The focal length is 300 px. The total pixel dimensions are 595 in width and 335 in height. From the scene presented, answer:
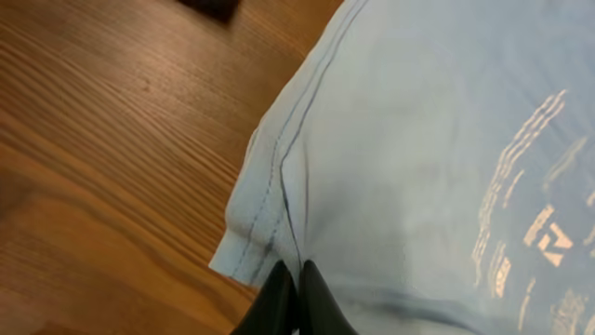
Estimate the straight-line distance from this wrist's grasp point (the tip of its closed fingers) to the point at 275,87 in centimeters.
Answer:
23.0

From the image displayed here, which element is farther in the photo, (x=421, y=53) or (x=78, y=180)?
(x=421, y=53)

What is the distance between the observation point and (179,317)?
293 millimetres

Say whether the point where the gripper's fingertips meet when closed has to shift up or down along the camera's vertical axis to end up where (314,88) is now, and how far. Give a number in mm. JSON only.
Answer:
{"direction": "up", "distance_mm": 110}

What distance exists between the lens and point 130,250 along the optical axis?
0.283 metres

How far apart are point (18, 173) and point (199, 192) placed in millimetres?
157

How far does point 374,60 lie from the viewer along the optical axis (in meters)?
0.297

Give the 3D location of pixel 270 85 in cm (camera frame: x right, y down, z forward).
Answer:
(-2.7, -8.1, 29.4)

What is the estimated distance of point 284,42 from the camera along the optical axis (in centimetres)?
29.4

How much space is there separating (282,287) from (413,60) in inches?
11.47

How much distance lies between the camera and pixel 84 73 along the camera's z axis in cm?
26.8

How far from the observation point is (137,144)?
0.913 feet

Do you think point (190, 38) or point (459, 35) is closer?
point (190, 38)

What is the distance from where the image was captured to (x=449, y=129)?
1.016 feet

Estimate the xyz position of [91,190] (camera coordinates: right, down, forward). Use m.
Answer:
(-0.190, 0.020, 0.275)

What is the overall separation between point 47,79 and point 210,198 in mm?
176

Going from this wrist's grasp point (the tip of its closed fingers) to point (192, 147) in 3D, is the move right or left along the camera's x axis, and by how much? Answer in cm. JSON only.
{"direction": "left", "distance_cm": 9.9}

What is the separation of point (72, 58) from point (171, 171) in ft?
0.430

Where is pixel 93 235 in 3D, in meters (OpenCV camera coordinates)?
(-0.190, 0.063, 0.277)

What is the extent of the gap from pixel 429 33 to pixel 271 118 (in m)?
0.181

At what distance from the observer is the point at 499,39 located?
1.029 feet

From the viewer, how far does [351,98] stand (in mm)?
295

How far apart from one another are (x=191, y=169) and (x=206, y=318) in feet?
0.486

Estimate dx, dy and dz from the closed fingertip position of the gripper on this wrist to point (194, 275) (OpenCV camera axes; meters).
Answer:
(-0.100, 0.071, 0.198)
